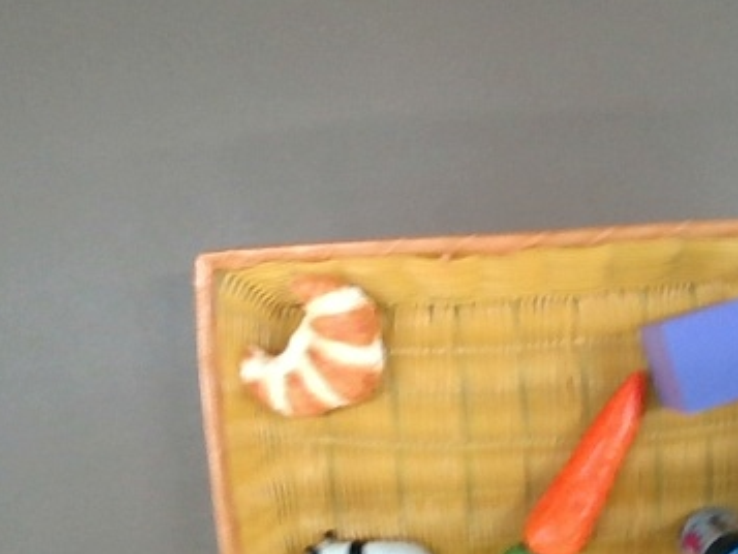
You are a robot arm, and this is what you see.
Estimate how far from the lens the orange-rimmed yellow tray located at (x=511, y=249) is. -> ~51.5 cm.
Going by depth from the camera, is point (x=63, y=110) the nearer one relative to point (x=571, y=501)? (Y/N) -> N.
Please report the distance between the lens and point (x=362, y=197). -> ~58.8 cm.
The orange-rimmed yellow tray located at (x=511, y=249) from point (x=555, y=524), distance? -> ~18.5 cm.
